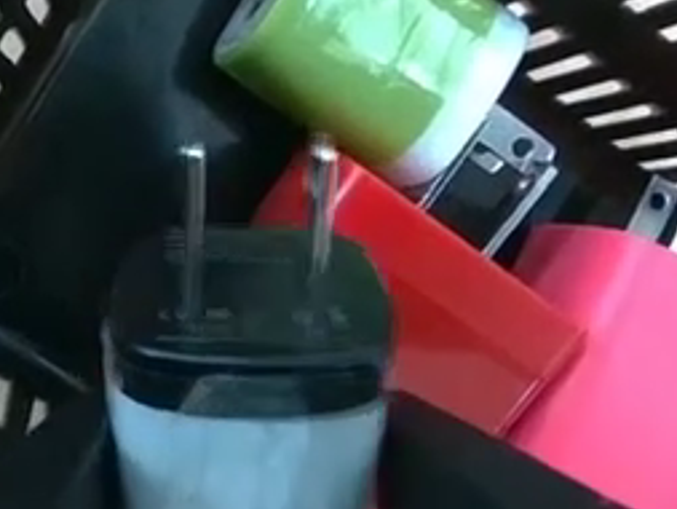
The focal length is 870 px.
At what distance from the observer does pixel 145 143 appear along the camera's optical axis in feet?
0.461

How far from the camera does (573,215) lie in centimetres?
16.7

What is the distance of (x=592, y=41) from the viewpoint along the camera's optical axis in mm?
141

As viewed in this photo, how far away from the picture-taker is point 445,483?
0.087 meters

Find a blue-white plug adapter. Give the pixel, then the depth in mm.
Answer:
(244, 424), 85 mm

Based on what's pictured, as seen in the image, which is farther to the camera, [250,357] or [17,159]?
[17,159]

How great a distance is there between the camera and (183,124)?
142mm

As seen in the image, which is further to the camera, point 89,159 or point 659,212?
point 659,212

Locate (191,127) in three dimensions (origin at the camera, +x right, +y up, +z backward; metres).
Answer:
(-0.025, 0.021, -0.142)

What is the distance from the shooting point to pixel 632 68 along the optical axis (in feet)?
0.466

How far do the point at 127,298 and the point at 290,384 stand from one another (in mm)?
19

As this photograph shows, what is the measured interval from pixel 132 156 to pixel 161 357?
66 mm

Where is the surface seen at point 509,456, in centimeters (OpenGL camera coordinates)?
(1.6, -2.0, -8.9)

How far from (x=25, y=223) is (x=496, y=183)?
0.081 meters

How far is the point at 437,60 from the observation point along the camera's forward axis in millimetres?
123

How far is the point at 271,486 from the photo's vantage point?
87mm

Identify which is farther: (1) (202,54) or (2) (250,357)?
(1) (202,54)

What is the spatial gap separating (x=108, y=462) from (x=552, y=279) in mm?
81
